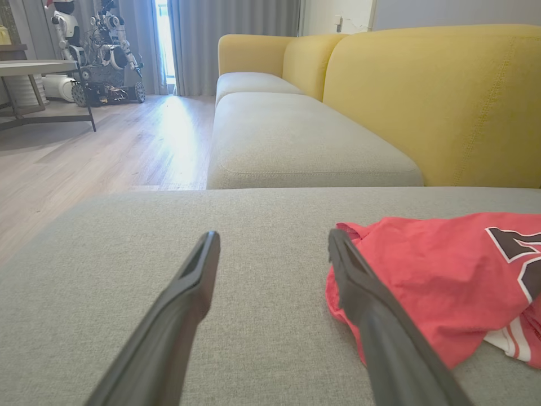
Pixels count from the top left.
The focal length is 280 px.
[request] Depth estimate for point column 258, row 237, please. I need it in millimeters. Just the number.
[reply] 343
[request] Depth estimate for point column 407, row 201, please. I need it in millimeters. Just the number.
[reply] 447
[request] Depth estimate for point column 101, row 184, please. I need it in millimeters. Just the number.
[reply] 1286
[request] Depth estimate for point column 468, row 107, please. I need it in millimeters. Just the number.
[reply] 635
